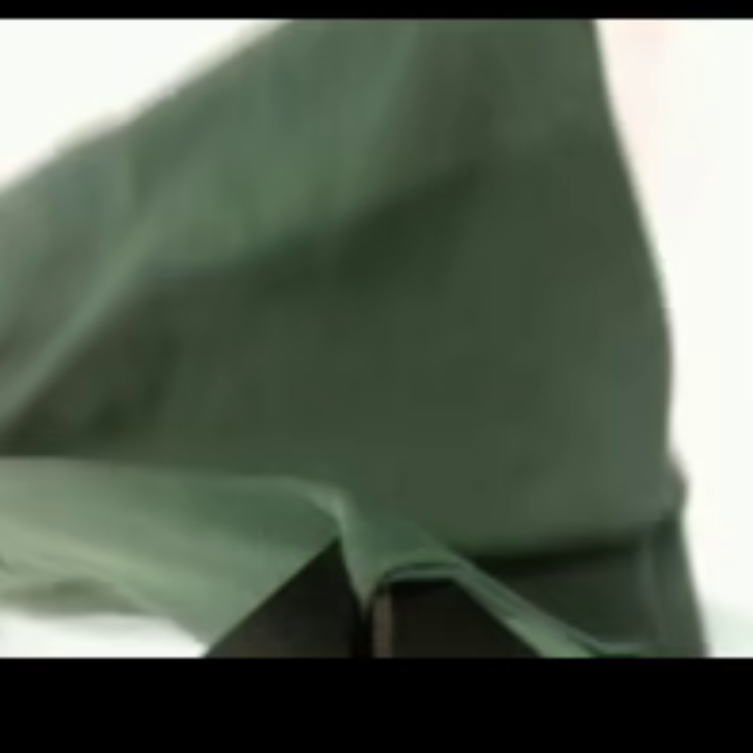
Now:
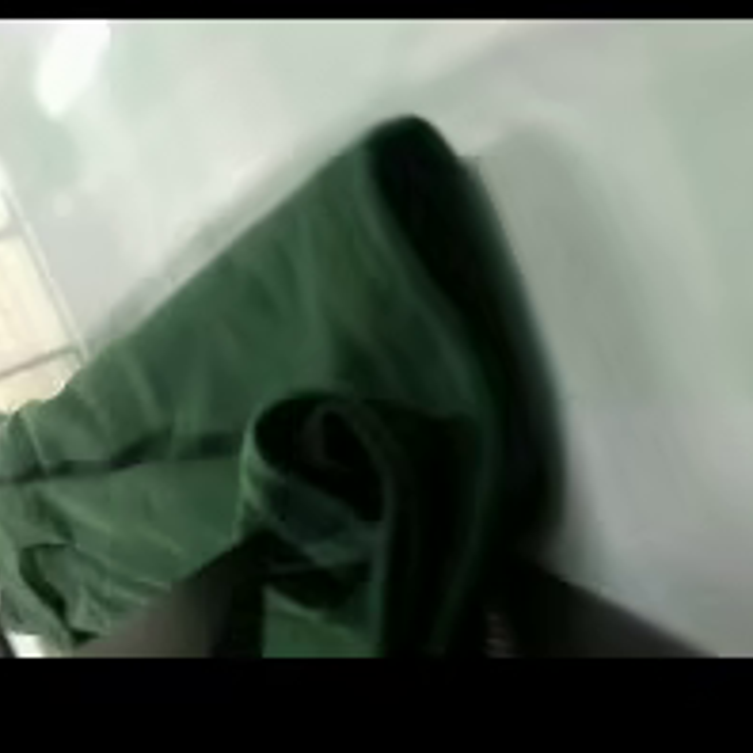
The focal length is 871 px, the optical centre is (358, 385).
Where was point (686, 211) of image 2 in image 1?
out of view
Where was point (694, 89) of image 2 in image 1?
out of view
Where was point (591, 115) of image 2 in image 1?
out of view
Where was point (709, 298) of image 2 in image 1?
out of view
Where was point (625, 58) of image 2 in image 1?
out of view
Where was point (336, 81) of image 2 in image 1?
out of view
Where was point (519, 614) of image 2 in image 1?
on the gripper
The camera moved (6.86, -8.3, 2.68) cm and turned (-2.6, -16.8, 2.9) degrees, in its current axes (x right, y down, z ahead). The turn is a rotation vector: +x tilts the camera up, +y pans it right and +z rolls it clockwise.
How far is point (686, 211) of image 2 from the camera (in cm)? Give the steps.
Same point in image 1: out of view, so can't triangulate
Estimated depth ≈ 11.2 cm
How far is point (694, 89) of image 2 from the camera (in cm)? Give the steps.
Same point in image 1: out of view, so can't triangulate
Estimated depth ≈ 10.5 cm
